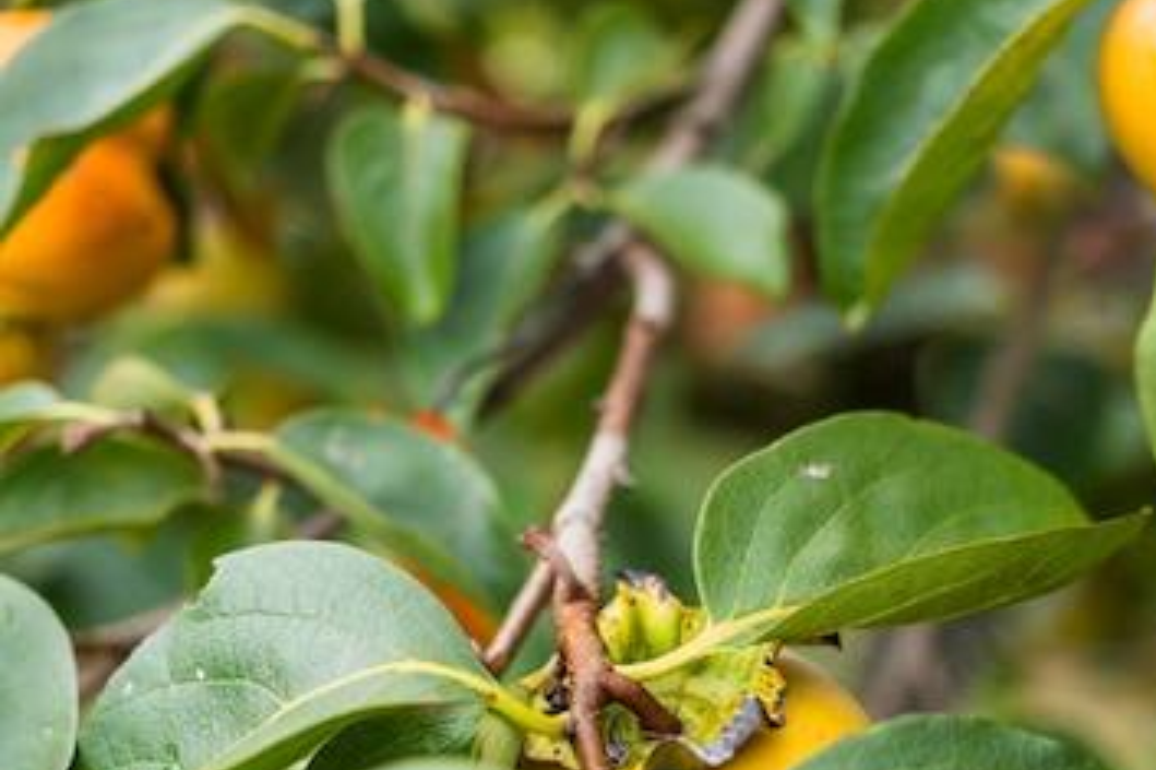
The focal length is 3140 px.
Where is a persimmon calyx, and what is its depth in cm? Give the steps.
Position in the image: (676, 696)
Endpoints: (532, 706), (784, 679)
Size in pixels = sqrt((784 - 532)^2 + (706 - 679)^2) = 253 px
True size: about 4.3 cm
Distance = focal length * true size / size in pixels = 3140 * 4.3 / 253 = 53.4 cm
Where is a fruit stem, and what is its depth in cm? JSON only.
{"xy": [591, 673], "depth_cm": 50.7}
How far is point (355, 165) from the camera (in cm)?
79.6
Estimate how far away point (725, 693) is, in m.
0.534
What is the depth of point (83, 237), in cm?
73.9
